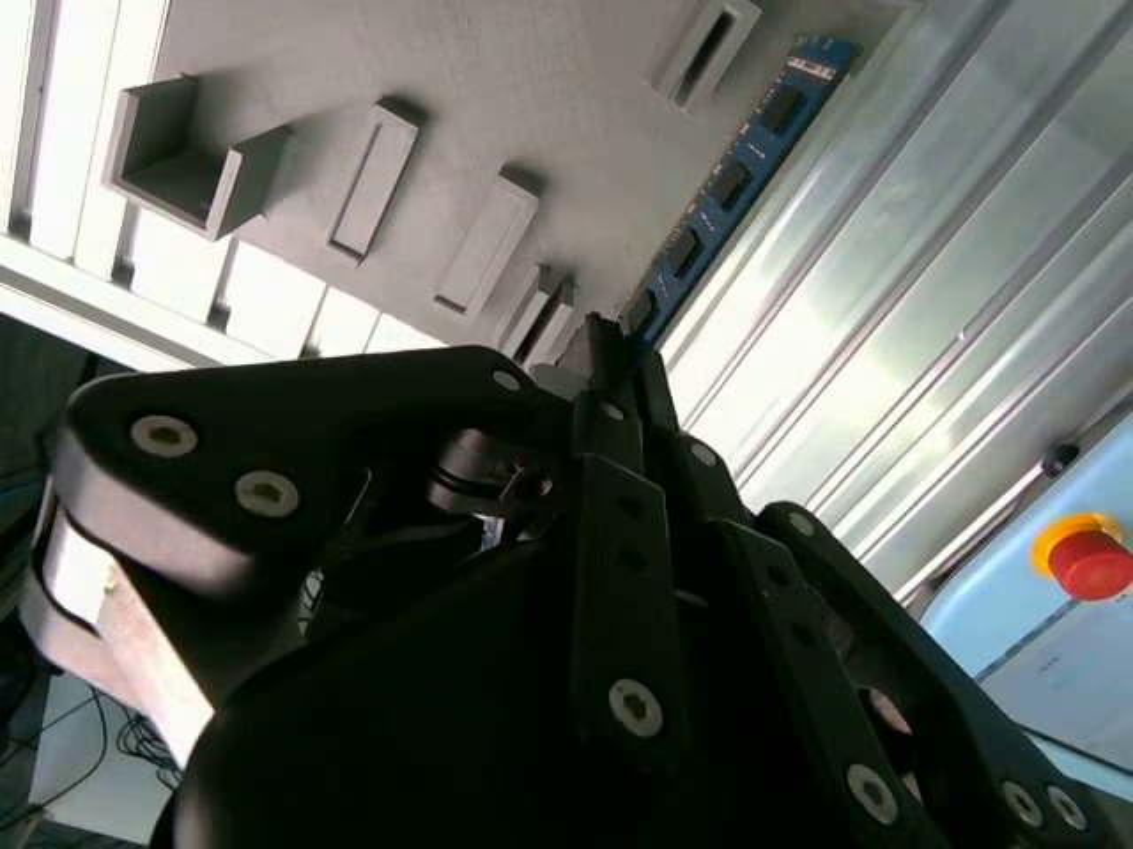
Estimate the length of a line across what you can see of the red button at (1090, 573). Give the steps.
Real size ≈ 2.9 cm
Opposite edges: (1090, 531), (1090, 600)
Size in pixels = 600 − 531 = 69 px
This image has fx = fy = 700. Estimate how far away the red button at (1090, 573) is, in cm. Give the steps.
Distance = focal length × real size / size in pixels = 700 × 2.9 / 69 = 29.4 cm
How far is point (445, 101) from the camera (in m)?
0.239
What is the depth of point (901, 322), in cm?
28.5
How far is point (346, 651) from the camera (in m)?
0.066
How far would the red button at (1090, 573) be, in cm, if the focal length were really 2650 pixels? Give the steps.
Distance = focal length × real size / size in pixels = 2650 × 2.9 / 69 = 111.4 cm
